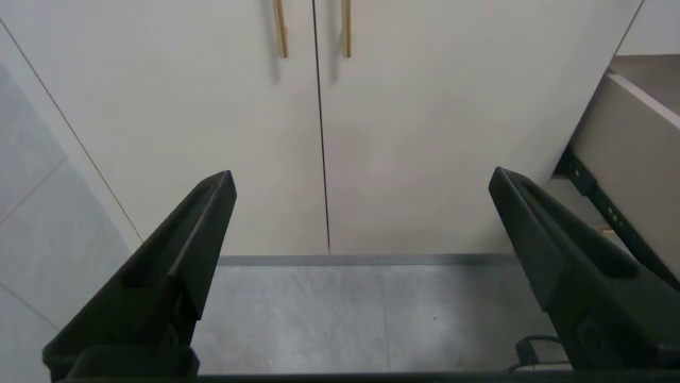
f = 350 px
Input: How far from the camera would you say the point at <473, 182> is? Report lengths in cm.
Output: 62.2 cm
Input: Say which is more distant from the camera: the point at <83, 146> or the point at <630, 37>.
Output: The point at <83, 146>
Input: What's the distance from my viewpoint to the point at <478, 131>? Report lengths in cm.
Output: 55.0 cm
